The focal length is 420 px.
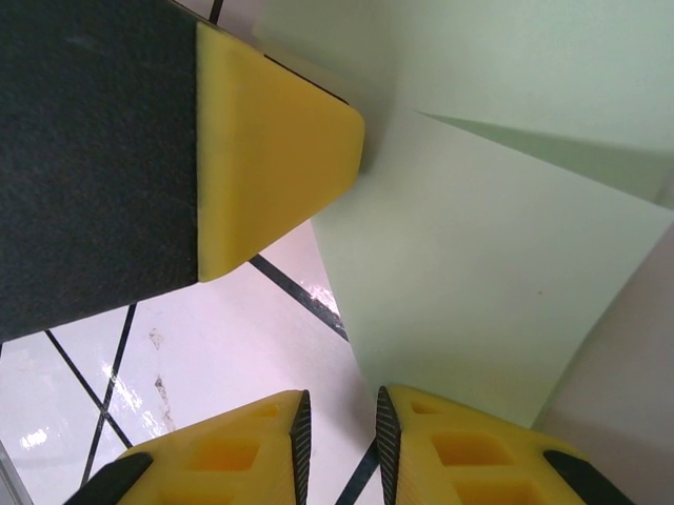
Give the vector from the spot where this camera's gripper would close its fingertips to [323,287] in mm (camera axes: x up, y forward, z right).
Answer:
(27, 10, -5)

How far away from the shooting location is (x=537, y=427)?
0.078 m

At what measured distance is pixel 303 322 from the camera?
107 mm

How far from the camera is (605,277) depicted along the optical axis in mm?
70

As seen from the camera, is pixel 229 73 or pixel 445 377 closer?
pixel 229 73

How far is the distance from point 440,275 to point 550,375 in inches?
1.07

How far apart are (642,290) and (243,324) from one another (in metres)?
0.094

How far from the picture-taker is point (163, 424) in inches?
5.74

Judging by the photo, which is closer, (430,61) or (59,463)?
(430,61)

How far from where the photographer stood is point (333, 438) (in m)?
0.105

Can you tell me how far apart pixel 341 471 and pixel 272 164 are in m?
0.080

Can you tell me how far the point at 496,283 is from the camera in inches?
3.16

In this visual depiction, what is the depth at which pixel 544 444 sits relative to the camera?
0.064 metres

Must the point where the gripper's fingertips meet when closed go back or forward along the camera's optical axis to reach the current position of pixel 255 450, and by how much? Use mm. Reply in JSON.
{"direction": "back", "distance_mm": 27}

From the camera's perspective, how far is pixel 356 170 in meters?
0.086

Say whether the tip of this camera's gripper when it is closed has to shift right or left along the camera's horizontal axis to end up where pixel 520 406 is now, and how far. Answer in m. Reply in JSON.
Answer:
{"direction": "right", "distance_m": 0.033}

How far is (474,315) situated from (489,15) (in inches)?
2.25

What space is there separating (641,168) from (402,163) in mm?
42

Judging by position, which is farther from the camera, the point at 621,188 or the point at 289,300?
the point at 289,300

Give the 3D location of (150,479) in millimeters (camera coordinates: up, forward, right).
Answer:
(-31, 57, -26)

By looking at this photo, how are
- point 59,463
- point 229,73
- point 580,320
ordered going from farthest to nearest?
point 59,463 → point 580,320 → point 229,73

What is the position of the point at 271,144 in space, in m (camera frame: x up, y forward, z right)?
(0.017, 0.062, -0.010)

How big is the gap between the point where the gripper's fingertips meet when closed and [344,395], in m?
0.009

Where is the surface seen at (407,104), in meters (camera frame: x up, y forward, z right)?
(0.032, 0.087, 0.015)

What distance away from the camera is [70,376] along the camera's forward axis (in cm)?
18.3

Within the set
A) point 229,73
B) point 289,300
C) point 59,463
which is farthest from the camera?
point 59,463

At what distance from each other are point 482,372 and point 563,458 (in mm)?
24
